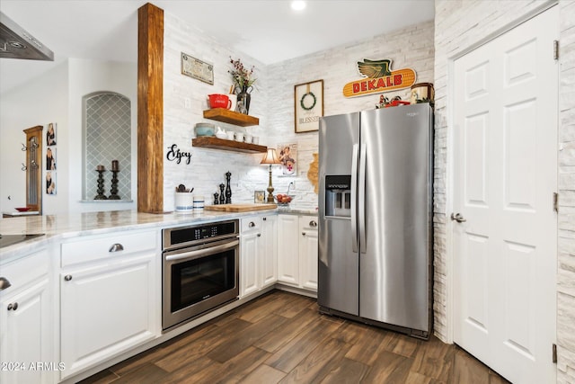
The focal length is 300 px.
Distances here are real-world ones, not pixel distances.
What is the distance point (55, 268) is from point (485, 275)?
2.57 metres

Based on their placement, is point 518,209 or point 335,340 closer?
point 518,209

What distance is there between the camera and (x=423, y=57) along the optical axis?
10.0 ft

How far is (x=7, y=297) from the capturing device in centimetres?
126

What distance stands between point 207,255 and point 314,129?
2.04 meters

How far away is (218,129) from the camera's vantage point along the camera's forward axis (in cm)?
320

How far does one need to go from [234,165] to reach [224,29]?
4.82ft

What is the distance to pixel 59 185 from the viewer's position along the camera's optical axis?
450cm

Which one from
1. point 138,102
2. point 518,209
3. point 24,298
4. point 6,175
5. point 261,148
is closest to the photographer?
point 24,298

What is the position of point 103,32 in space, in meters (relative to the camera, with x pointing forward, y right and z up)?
(3.36, -2.04, 1.76)

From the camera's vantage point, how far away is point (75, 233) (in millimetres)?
1662

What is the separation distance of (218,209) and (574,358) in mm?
2639

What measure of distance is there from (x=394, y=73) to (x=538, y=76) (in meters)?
1.69

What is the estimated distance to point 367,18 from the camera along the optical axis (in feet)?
9.80

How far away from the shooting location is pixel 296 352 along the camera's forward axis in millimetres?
2127

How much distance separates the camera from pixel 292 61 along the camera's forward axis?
393cm

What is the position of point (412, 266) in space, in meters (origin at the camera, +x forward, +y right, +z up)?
(2.30, 0.95, -0.57)

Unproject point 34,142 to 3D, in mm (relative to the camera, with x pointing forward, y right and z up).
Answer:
(5250, -4383, 856)

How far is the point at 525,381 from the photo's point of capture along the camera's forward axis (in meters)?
1.72

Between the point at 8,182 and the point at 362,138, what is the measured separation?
23.9 feet

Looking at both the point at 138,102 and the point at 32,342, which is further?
the point at 138,102

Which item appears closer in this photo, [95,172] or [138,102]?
[138,102]

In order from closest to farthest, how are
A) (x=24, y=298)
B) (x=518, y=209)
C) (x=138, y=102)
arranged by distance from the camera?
(x=24, y=298) → (x=518, y=209) → (x=138, y=102)
